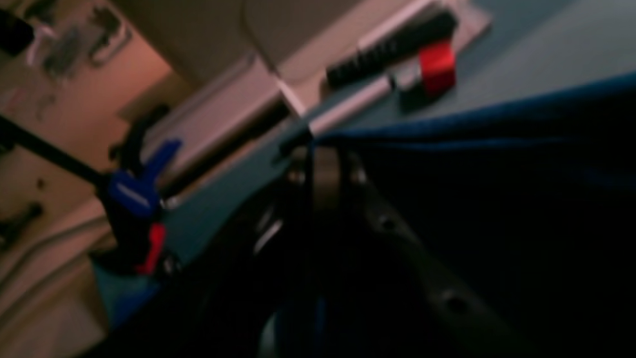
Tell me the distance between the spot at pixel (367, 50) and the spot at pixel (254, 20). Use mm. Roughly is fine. The spot at pixel (367, 50) and the spot at pixel (254, 20) sit about 143 mm from each other.
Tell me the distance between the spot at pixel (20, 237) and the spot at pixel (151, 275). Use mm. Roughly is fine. The spot at pixel (20, 237) and the spot at pixel (151, 275) sit about 356 mm from each other.
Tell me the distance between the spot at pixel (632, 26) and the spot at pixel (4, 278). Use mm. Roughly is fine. The spot at pixel (632, 26) and the spot at pixel (4, 278) sit about 827 mm from each other.
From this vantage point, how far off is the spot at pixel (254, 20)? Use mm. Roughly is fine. The spot at pixel (254, 20) lies at roughly 435 mm from the camera.
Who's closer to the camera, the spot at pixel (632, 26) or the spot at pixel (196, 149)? When the spot at pixel (632, 26) and the spot at pixel (196, 149) are compared by distance to the camera, the closer is the spot at pixel (632, 26).
